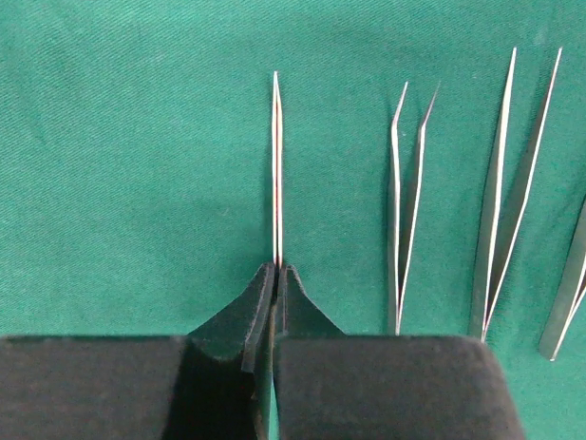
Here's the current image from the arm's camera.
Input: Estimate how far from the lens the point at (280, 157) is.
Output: 13.3 cm
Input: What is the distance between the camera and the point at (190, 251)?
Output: 14.3 cm
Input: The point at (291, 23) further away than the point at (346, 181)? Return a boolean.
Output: false
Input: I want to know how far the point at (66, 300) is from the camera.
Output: 14.6 cm
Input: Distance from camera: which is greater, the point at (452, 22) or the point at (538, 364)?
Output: the point at (538, 364)
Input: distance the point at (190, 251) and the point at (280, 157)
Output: 5.0 cm
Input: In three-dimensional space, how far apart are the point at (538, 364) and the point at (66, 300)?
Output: 22.8 cm
